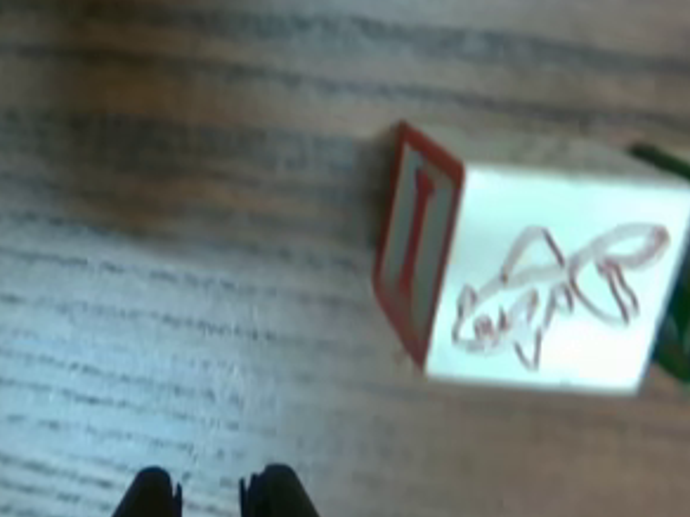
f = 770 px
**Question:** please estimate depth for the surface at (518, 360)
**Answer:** Roughly 10.6 centimetres.

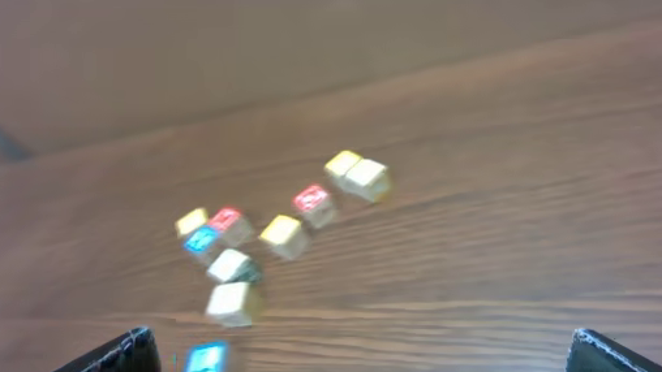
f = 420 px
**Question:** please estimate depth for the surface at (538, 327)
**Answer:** Roughly 29.7 centimetres.

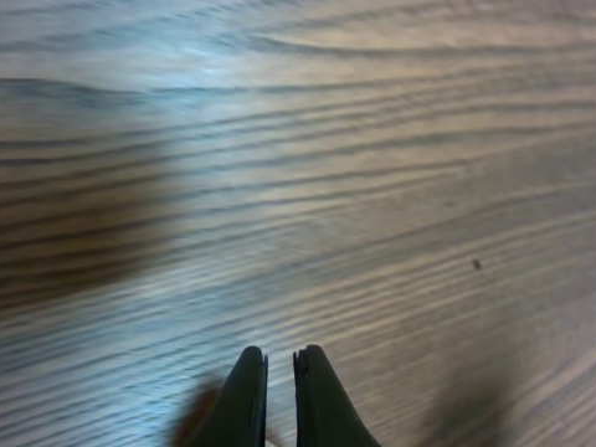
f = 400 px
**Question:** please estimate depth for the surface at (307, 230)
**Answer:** Roughly 13.8 centimetres.

